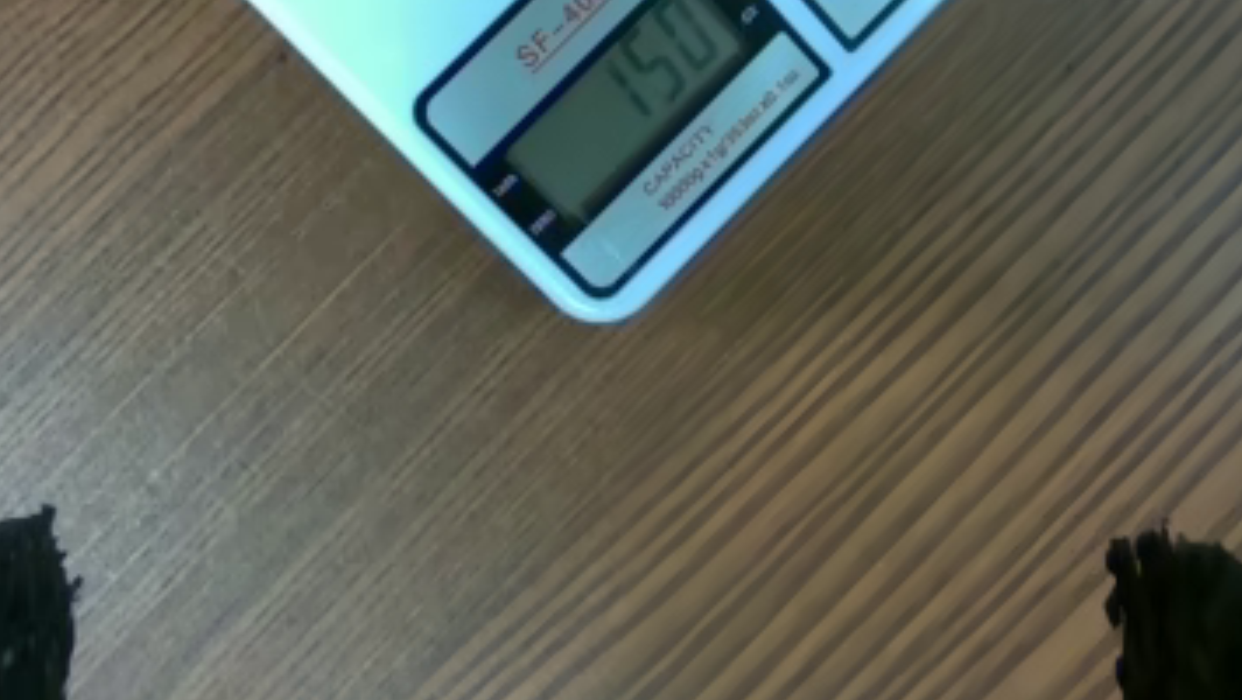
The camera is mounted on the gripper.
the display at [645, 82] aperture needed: 1.9 centimeters
